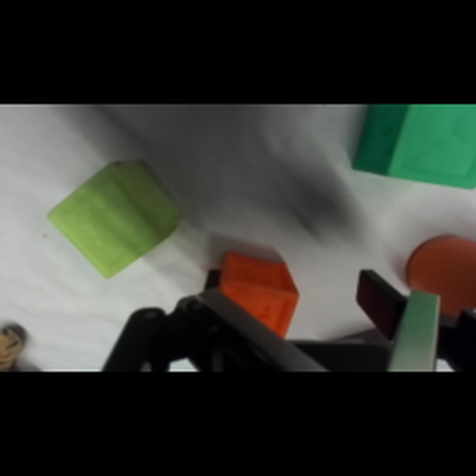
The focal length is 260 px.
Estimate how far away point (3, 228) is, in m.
0.212
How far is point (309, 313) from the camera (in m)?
0.238
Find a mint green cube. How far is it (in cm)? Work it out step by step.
Location: (122, 211)
Opposite edges: (89, 183), (146, 254)
Size in the image = √((146 − 89)² + (254 − 183)²) = 91 px
True size ≈ 5.4 cm
Depth = focal length × true size ÷ size in the image = 260 × 5.4 ÷ 91 = 15.4 cm
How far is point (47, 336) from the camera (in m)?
0.244
